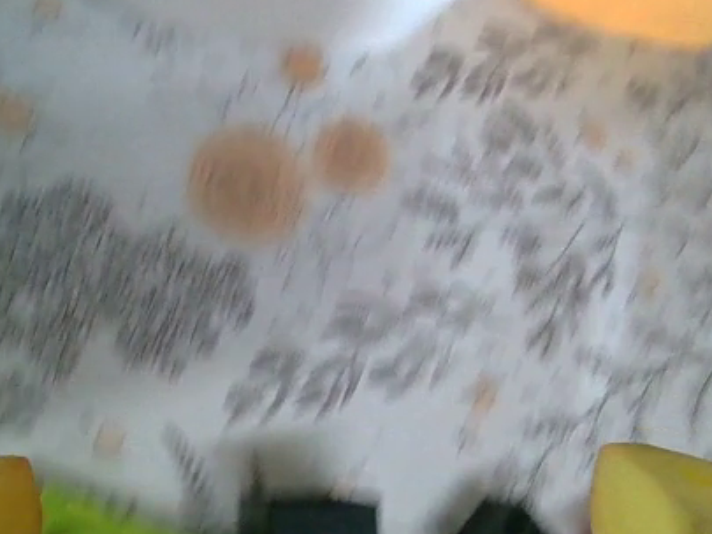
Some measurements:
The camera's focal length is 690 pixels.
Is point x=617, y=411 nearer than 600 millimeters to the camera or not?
yes
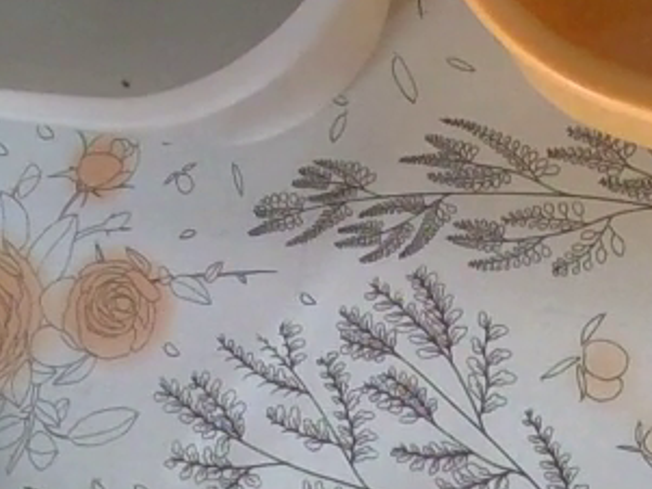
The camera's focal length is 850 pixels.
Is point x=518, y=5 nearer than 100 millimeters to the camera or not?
no
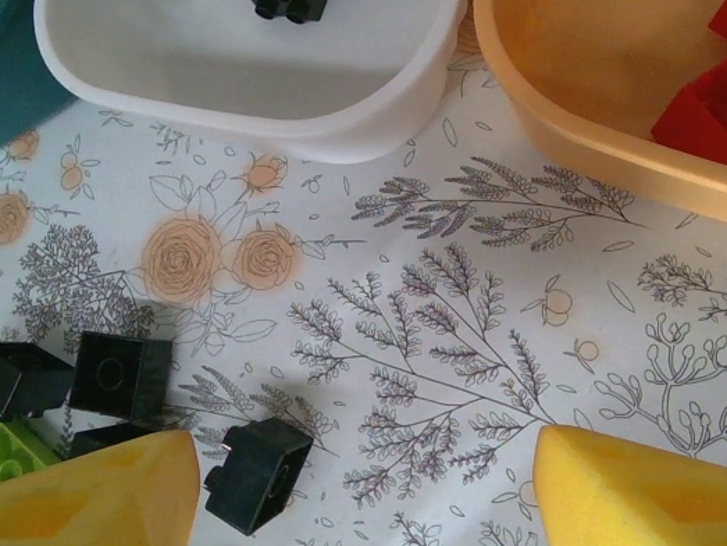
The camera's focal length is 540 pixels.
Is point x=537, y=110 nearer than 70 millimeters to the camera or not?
no
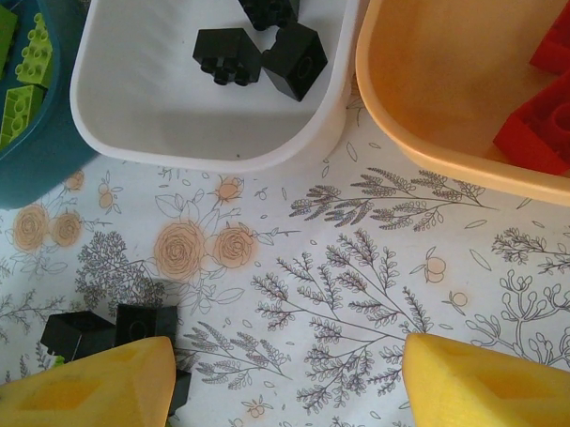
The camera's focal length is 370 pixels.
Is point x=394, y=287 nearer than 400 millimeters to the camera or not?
yes
